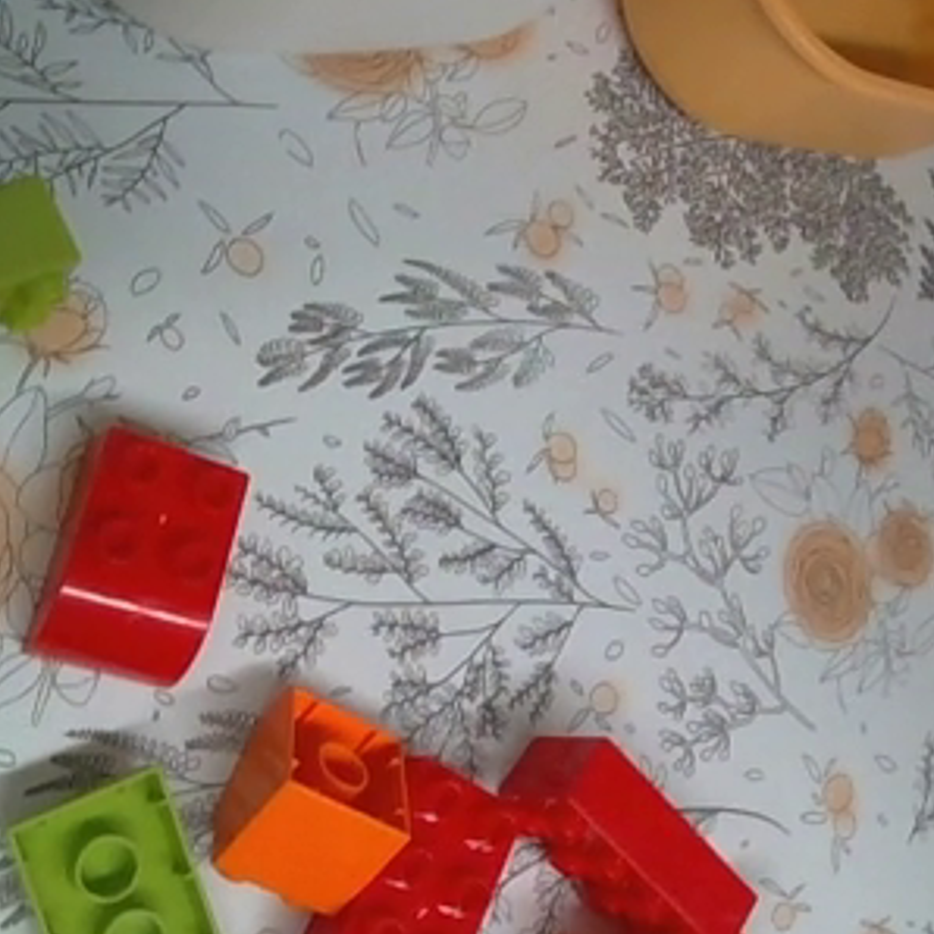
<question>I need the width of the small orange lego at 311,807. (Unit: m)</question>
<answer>0.040 m</answer>
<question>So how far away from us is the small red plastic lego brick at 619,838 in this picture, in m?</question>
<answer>0.290 m</answer>
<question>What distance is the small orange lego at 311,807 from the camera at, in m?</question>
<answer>0.250 m</answer>
